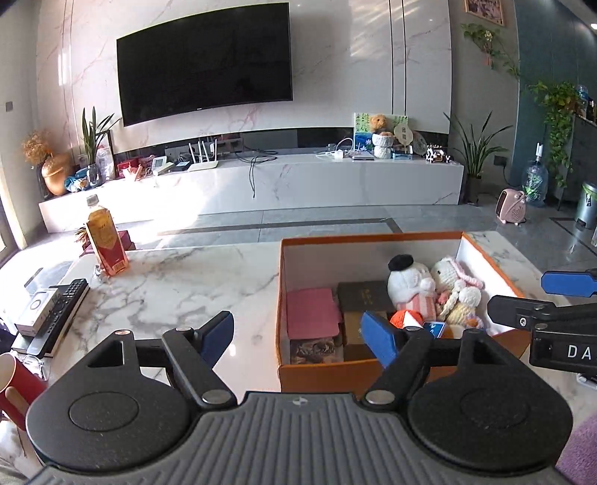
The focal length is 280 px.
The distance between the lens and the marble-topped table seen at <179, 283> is 50.4 cm.
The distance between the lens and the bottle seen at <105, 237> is 48.8 cm.
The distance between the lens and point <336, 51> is 148.6 cm.
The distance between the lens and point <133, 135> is 168.1 cm.
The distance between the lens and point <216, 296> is 46.9 cm.
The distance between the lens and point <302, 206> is 180.7 cm.
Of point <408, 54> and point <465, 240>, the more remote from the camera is point <408, 54>.
